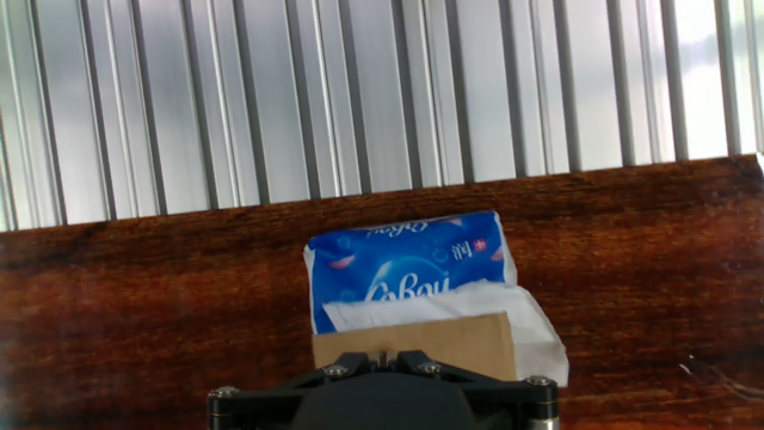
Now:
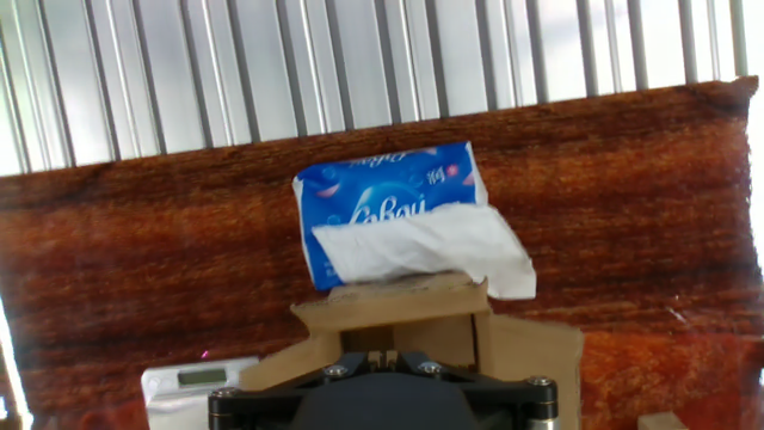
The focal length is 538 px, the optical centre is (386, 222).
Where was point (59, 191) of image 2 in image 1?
[46, 252]
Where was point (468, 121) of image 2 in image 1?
[495, 188]
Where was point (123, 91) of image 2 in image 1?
[123, 146]
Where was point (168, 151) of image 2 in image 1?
[169, 211]
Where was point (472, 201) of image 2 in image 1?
[500, 279]
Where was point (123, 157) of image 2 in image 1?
[119, 216]
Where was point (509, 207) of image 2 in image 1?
[537, 282]
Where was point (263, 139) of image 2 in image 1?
[272, 200]
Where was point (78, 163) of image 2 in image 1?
[69, 221]
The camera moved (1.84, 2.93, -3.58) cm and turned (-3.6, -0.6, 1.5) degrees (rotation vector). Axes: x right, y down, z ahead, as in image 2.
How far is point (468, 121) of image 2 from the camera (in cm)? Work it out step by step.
Same point in image 1: (495, 188)
Lens distortion: small
Without the rotation = (495, 188) rotated by (3.6, 0.6, -1.5) degrees = (500, 151)
Disparity in x = 500 - 468 = 32 px
Pixels from centre = 500 - 386 = 114 px
Depth = (focal length * move right - pixels from centre * move ahead) / disparity = (538 * 1.84 - 114 * (-3.58)) / 32 = (989.92 - (-408.12)) / 32 = 1398.04 / 32 = 43.7 cm
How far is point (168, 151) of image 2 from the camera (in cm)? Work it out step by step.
Same point in image 1: (169, 211)
Lens distortion: small
Without the rotation = (169, 211) rotated by (3.6, 0.6, -1.5) degrees = (174, 183)
Disparity in y = 183 - 151 = 32 px
Pixels from centre = 183 - 222 = -39 px
Depth = (focal length * move down - pixels from centre * move ahead) / disparity = (538 * 2.93 - (-39) * (-3.58)) / 32 = (1576.34 - 139.62) / 32 = 1436.72 / 32 = 44.9 cm
